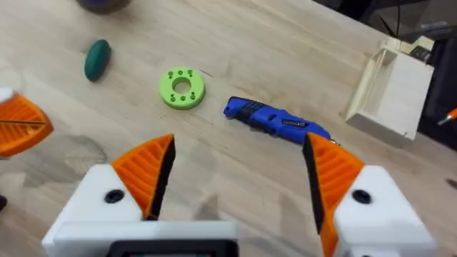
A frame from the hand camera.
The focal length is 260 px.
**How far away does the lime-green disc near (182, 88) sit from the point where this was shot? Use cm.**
53.0 cm

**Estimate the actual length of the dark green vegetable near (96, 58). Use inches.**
3.5 in

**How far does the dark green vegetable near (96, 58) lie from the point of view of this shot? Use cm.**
51.1 cm

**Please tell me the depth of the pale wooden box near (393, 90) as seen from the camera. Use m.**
0.514 m

